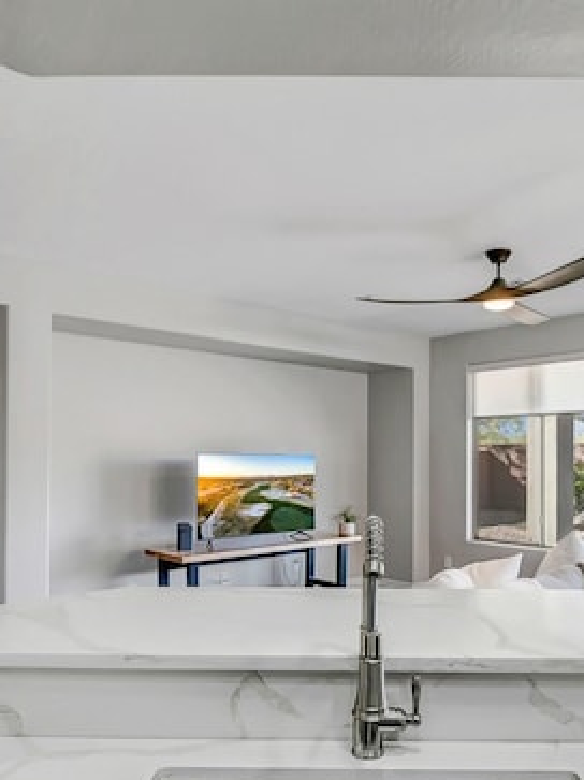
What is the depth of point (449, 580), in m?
3.148
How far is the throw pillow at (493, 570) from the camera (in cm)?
359.6
